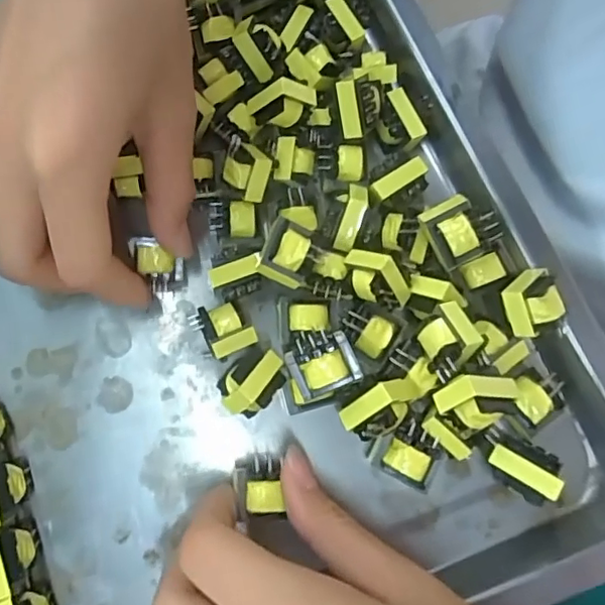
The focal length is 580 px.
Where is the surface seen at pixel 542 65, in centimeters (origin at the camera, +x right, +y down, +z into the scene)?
(11.3, -11.7, 28.7)

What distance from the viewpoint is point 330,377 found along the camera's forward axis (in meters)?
0.23

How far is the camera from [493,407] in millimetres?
229

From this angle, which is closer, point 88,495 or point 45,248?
point 45,248

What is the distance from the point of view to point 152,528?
0.818 feet

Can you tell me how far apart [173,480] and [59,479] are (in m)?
0.05

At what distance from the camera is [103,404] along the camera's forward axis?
0.25 m

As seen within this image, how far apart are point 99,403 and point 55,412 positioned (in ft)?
0.06

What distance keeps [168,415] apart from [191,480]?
0.03m

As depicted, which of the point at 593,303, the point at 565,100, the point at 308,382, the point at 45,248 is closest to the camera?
the point at 45,248

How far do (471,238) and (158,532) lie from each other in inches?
6.92

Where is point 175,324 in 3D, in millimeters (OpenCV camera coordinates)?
(-60, 9, 257)

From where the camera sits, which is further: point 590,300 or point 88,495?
point 590,300

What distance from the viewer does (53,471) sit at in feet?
0.80

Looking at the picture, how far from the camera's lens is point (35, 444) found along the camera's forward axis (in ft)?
0.80

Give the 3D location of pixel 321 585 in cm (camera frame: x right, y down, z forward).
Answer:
(0.2, 8.2, 18.6)

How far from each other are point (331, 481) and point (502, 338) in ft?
0.31

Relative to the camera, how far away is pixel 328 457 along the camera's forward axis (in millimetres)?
267

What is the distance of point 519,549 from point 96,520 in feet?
0.56

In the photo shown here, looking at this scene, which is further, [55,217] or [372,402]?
[372,402]

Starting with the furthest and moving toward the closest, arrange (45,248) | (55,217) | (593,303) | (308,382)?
(593,303) → (308,382) → (45,248) → (55,217)

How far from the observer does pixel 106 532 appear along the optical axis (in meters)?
0.25

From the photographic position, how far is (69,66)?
15.5 cm
